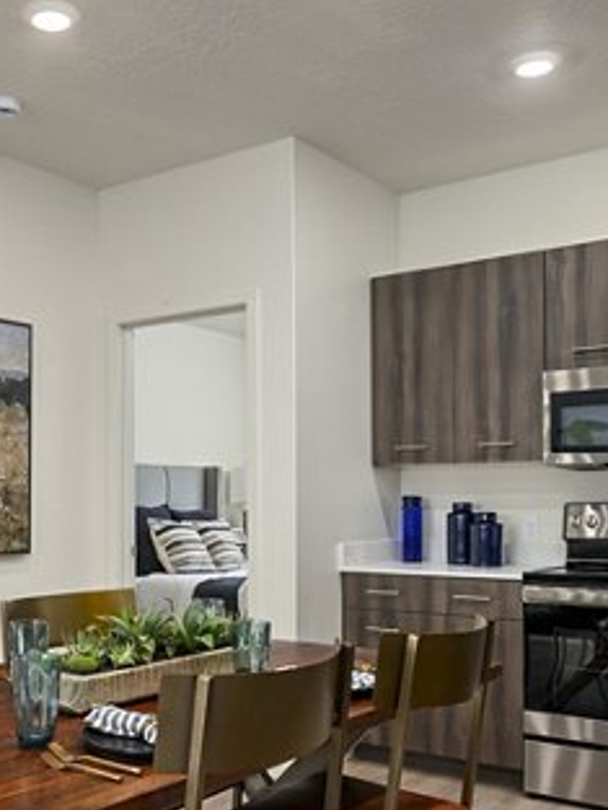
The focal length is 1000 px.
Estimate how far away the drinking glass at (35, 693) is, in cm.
168.8
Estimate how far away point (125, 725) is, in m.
1.707
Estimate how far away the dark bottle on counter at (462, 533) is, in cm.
449.6
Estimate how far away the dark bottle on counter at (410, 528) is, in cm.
461.3
